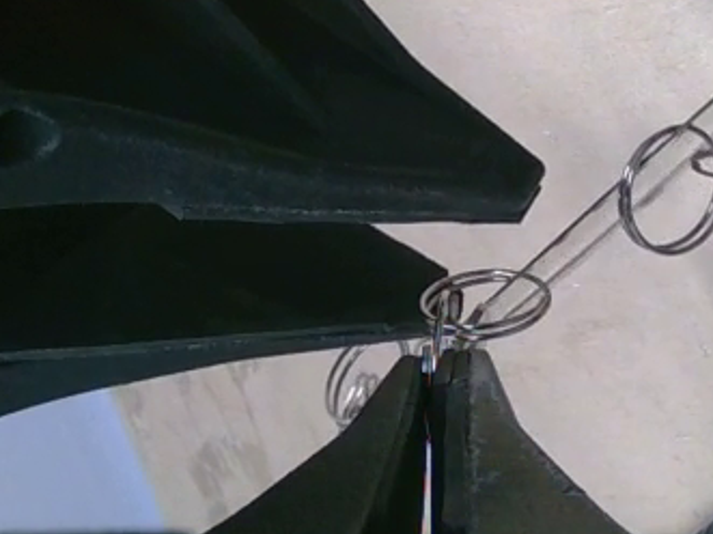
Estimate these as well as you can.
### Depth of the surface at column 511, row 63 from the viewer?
32.4 cm

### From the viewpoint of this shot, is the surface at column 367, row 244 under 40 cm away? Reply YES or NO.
YES

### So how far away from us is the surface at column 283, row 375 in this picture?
50.6 cm

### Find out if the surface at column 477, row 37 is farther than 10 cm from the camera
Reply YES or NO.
YES

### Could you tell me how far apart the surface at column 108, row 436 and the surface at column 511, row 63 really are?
49.9 cm

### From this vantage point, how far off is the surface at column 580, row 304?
33.5 cm

